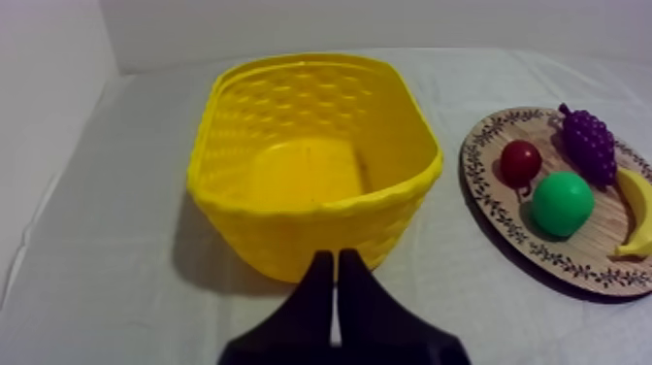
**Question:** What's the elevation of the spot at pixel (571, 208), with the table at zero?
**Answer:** Its height is 5.1 centimeters.

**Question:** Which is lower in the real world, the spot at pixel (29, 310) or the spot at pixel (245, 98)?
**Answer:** It's the spot at pixel (29, 310).

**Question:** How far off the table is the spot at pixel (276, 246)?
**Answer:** It's 7.4 centimeters up.

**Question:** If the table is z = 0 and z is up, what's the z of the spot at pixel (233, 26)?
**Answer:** It's 6.2 centimeters up.

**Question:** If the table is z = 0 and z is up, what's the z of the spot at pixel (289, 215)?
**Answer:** Its height is 11.1 centimeters.

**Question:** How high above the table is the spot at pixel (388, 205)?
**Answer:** Its height is 10.5 centimeters.

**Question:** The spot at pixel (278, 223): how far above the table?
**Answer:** Its height is 10.3 centimeters.

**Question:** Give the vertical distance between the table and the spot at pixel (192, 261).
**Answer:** Its height is 0.0 centimeters.

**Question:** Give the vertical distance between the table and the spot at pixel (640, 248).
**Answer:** It's 2.7 centimeters up.

